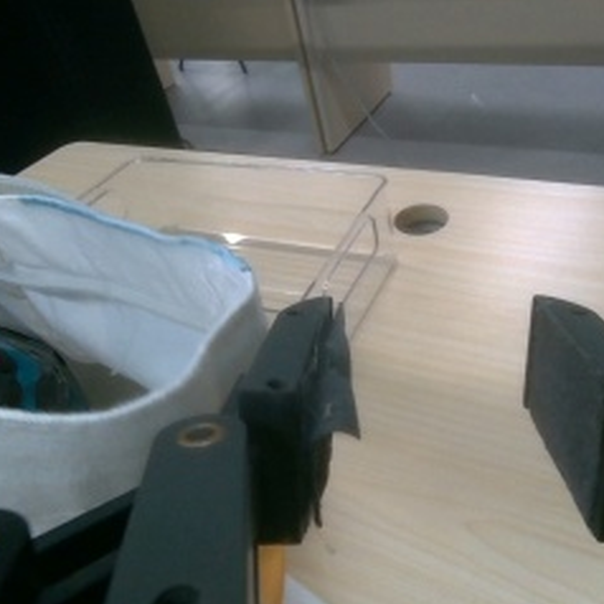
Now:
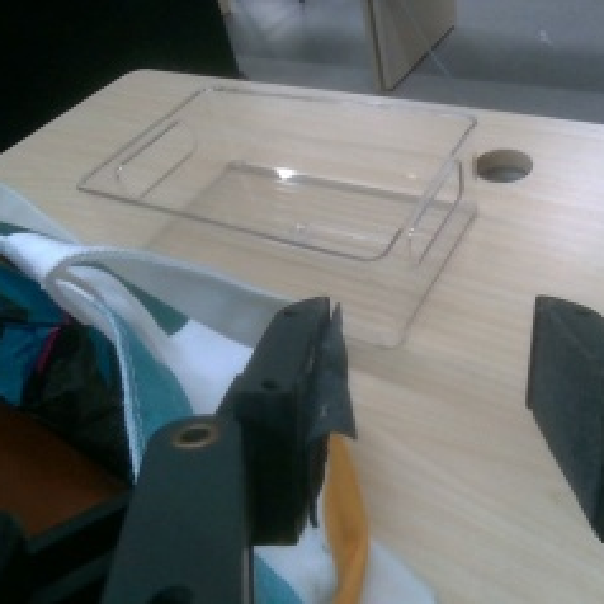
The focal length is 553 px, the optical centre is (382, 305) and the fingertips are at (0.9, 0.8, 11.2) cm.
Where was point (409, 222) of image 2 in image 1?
[323, 274]
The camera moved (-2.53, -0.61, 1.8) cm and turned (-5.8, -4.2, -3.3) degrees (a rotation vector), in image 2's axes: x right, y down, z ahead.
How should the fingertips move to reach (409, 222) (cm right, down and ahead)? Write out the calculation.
In image 1: (323, 274)
Lens distortion: small
With the camera's turn undone = (323, 274) rotated by (5.8, 4.2, 3.3) degrees = (367, 215)
Parallax in x = 367 − 409 = -42 px
Pixels from centre = 367 − 382 = -15 px
Depth = (focal length × move right − pixels from centre × move ahead) / parallax = (553 × (-2.53) − (-15) × 1.8) / (-42) = (-1399.09 − (-27)) / (-42) = -1372.09 / (-42) = 32.7 cm
Right of the camera = (x − centre x) × depth / focal length = (409 − 382) × 32.7 / 553 = 1.6 cm
Down from the camera = (y − centre y) × depth / focal length = (222 − 305) × 32.7 / 553 = -4.9 cm
From the fingertips = (right, down, depth) − fingertips = (1.6, -4.9, 32.7) − (0.9, 0.8, 11.2) = (0.7, -5.7, 21.5) cm
Between the fingers? no
